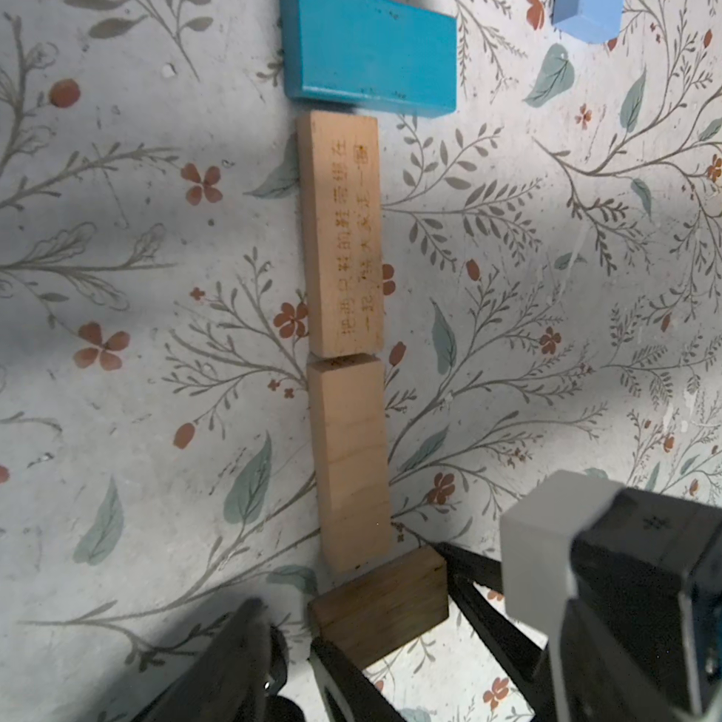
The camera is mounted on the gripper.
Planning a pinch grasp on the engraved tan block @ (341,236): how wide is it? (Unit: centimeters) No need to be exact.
Approximately 3 centimeters.
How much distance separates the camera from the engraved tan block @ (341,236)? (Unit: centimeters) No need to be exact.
Estimated at 17 centimeters.
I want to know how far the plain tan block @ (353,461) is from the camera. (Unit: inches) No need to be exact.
The camera is 7 inches from the plain tan block @ (353,461).
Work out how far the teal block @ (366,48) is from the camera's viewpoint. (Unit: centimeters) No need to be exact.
16 centimeters from the camera.
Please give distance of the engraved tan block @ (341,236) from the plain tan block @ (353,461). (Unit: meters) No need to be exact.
About 0.08 meters apart.
